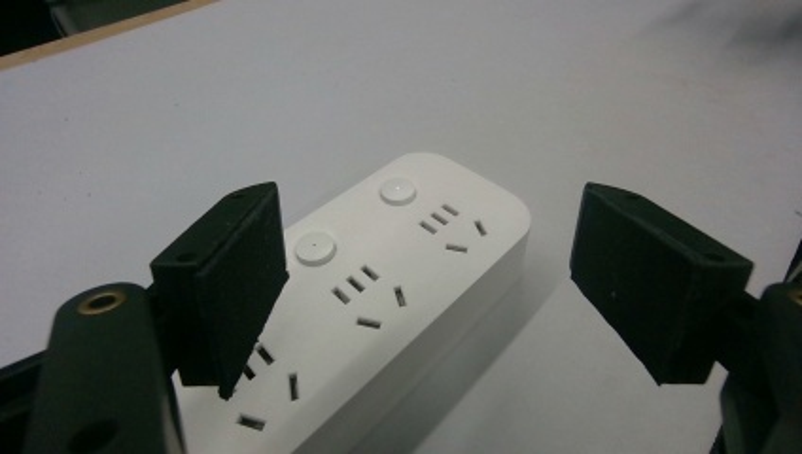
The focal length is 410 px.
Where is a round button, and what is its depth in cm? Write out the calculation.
Position in the image: (316, 246)
Endpoints: (296, 249), (335, 249)
Span in the image = 335 - 296 = 39 px
Physical span ≈ 1.5 cm
Distance = focal length · physical span / span in the image = 410 · 1.5 / 39 = 15.8 cm
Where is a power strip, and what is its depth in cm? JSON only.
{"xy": [405, 254], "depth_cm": 14.9}
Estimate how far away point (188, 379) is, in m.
0.078
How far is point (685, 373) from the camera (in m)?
0.078
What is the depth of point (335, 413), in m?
0.112
